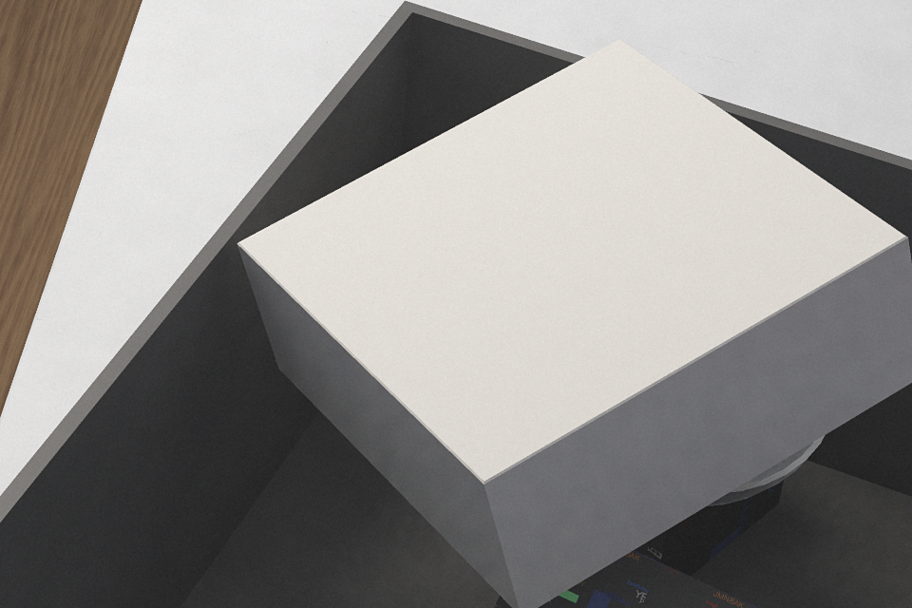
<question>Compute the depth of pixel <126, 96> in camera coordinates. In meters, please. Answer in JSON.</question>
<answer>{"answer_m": 1.7}</answer>
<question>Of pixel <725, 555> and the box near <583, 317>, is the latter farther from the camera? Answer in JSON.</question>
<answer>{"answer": false}</answer>
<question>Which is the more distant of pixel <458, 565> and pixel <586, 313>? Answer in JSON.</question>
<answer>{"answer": "pixel <458, 565>"}</answer>
